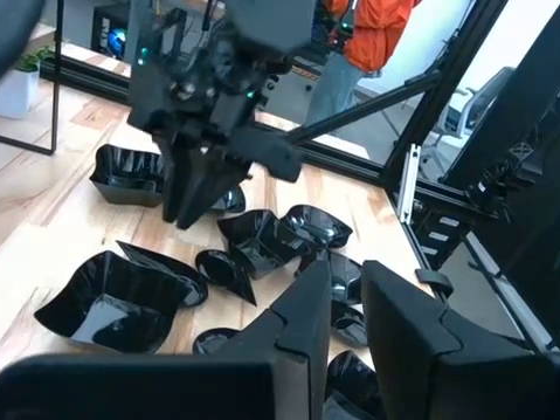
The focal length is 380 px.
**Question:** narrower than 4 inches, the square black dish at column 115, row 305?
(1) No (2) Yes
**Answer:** (2) Yes

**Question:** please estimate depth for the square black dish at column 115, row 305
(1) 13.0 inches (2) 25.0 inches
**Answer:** (1) 13.0 inches

